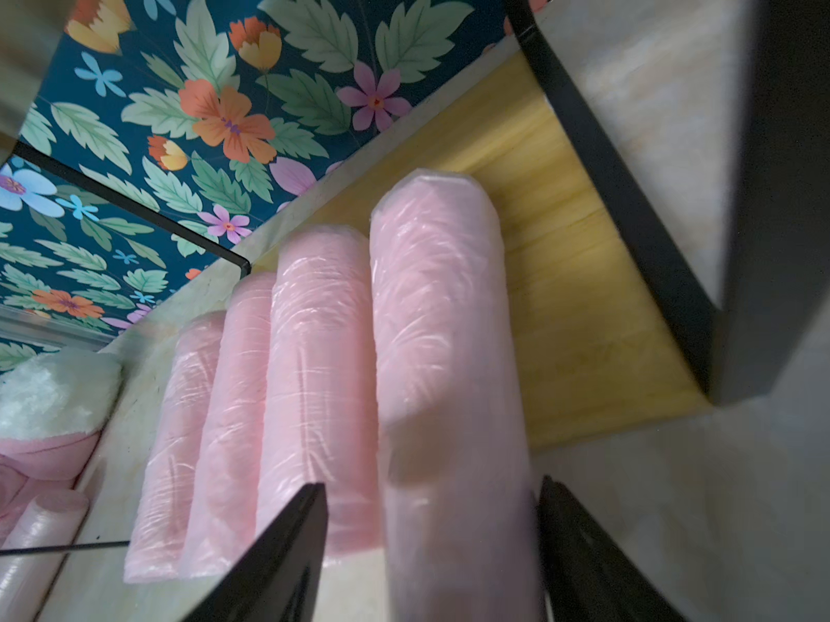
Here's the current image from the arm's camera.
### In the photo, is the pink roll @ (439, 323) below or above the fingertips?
above

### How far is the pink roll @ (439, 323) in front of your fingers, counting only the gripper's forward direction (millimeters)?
24 mm

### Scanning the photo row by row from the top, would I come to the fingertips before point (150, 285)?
no

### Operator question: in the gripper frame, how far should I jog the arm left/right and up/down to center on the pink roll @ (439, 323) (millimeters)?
4 mm to the right, then 39 mm up

